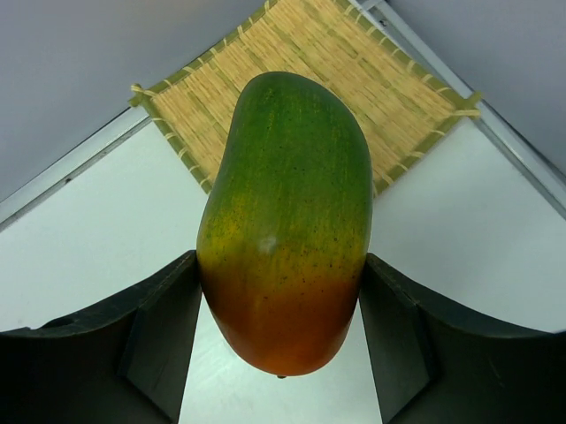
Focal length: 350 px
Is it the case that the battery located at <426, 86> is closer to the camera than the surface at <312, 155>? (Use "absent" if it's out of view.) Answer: absent
Give a pixel on the yellow woven mat, and its distance along the optical axis in millimeters. (Use "absent" if it's out of view.) Answer: <327, 71>, 313 millimeters
Find an orange-green mango. Give the pixel, then the depth in millimeters. (Use "absent" if it's out of view.) Answer: <287, 221>, 108 millimeters
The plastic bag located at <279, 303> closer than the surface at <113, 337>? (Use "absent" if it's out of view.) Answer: absent
